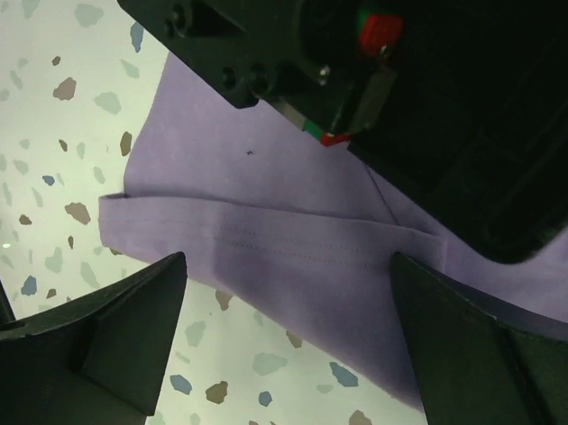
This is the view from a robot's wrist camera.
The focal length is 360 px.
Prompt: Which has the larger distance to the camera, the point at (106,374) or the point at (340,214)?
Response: The farther one is the point at (340,214).

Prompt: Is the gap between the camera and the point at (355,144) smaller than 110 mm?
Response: yes

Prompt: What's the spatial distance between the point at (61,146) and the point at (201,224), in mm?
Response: approx 116 mm

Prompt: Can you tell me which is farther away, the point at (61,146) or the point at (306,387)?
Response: The point at (61,146), I'd say.

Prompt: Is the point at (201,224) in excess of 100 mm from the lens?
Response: yes

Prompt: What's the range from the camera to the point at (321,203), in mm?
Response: That's 158 mm.

